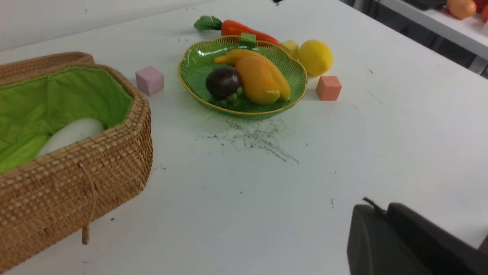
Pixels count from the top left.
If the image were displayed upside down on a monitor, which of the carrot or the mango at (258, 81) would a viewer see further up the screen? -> the mango
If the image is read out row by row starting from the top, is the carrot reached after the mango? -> no
